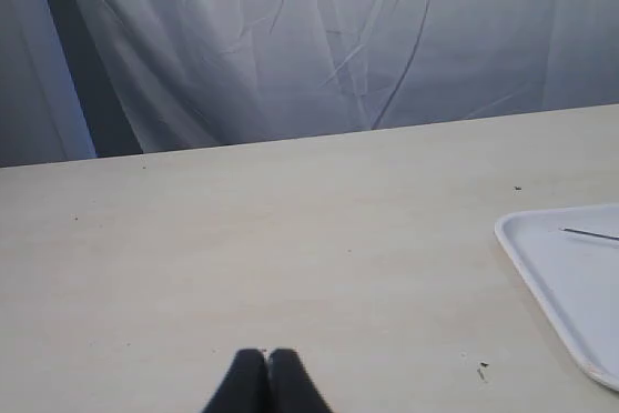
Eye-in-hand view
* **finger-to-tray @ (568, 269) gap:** 35.9 centimetres.
